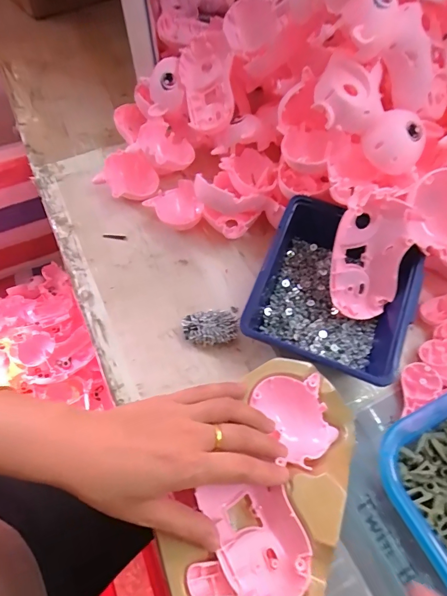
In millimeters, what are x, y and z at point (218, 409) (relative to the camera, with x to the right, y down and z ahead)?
(-4, 84, 277)

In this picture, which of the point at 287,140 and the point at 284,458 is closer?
the point at 284,458

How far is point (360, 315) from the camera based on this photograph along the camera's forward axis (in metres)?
0.369

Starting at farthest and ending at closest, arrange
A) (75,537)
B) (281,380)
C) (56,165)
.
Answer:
(56,165) → (75,537) → (281,380)

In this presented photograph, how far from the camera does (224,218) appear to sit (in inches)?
17.78

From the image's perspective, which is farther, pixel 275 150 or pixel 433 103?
pixel 275 150

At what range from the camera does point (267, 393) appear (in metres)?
0.320

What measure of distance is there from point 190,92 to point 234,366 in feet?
1.108

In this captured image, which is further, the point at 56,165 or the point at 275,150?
the point at 56,165

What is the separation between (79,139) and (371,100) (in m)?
0.398

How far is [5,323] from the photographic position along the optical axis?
0.779 m

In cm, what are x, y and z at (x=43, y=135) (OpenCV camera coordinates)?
(-27.0, -24.4, 55.3)

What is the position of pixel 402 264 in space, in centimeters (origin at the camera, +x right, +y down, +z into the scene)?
(17.5, -3.3, 36.2)

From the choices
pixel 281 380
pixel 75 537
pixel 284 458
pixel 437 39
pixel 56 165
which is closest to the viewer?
pixel 284 458

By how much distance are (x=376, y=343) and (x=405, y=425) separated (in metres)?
0.095

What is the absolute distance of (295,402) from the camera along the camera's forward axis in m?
0.320

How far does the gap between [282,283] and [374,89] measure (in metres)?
0.203

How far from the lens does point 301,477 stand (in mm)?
279

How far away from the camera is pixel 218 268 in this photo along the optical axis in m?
0.431

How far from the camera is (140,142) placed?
0.435 metres

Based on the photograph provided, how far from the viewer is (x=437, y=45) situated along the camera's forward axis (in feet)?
1.159

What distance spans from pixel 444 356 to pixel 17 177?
3.463 feet

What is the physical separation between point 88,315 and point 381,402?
0.313 meters
